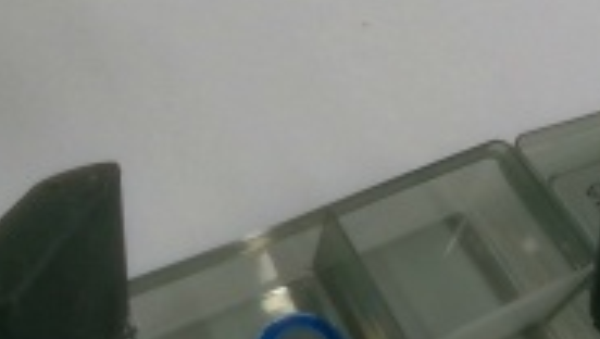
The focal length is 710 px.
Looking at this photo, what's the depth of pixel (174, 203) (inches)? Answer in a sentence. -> The distance from the camera to pixel (174, 203) is 9.8 in.
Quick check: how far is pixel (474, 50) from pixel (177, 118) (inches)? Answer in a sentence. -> distance from pixel (474, 50) to pixel (177, 118) is roughly 5.2 in
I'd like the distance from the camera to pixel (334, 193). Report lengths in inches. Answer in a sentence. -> The camera sees pixel (334, 193) at a depth of 10.2 in.
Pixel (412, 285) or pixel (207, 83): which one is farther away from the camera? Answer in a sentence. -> Of the two, pixel (412, 285) and pixel (207, 83), the farther is pixel (207, 83).
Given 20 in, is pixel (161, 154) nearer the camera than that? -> yes
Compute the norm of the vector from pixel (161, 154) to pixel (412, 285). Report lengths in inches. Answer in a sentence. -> The 3D distance between pixel (161, 154) and pixel (412, 285) comes to 4.0 in.
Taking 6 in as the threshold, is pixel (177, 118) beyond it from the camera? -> yes
